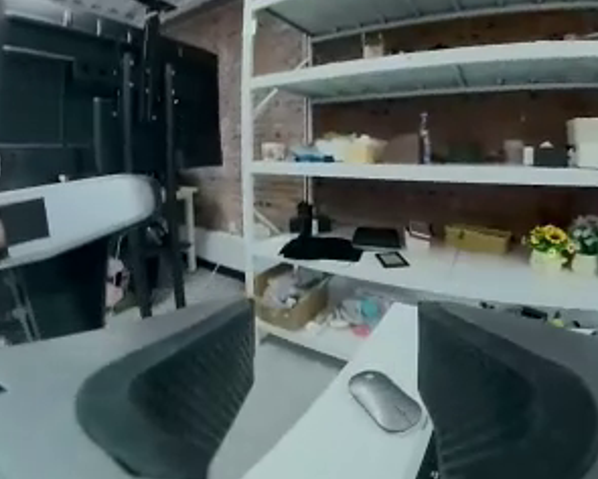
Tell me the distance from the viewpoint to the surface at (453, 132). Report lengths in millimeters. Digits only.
1551
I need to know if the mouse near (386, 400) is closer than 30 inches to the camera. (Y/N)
Y
